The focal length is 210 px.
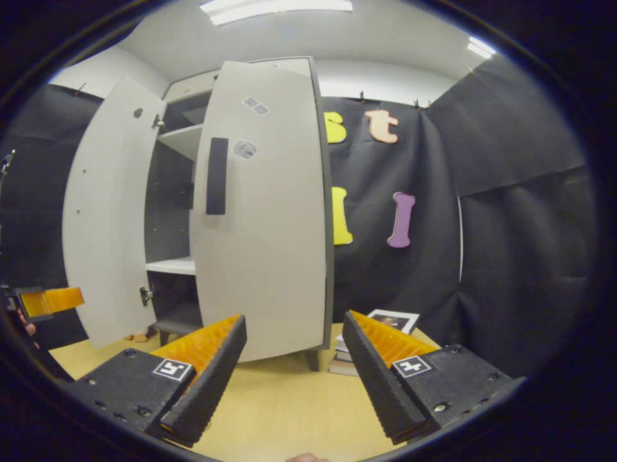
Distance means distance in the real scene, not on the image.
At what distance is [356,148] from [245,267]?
856mm

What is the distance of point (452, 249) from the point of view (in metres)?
0.878

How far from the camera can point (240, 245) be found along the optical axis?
338 millimetres

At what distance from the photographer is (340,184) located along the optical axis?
0.903m

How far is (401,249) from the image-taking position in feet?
2.970

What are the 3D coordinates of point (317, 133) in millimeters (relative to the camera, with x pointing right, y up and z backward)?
(24, 250, -414)

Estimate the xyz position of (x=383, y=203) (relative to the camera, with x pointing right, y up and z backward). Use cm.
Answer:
(34.6, 14.3, -89.4)

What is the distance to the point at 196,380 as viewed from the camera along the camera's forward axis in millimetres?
56

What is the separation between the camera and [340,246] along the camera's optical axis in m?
0.898

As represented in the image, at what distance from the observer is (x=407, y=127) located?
2.987 feet

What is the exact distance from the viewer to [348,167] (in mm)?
908

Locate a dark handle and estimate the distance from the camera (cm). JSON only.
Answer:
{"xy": [216, 177], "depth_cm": 30.9}

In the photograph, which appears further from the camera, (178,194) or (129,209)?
(178,194)

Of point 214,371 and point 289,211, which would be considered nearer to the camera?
point 214,371

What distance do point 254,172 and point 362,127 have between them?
850 mm

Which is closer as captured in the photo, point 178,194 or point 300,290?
point 300,290

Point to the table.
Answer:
(287, 410)

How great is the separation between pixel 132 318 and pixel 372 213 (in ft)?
3.256

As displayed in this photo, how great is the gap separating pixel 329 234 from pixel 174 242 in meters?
0.540
